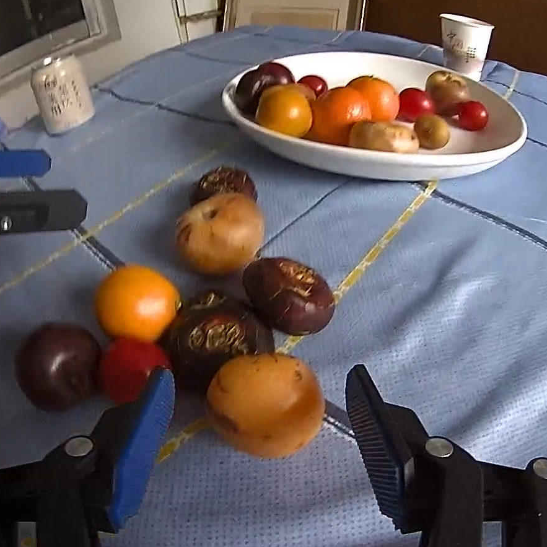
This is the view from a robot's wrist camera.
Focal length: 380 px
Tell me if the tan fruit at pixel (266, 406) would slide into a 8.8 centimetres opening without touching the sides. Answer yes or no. yes
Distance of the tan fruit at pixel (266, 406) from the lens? Around 11.5 centimetres.
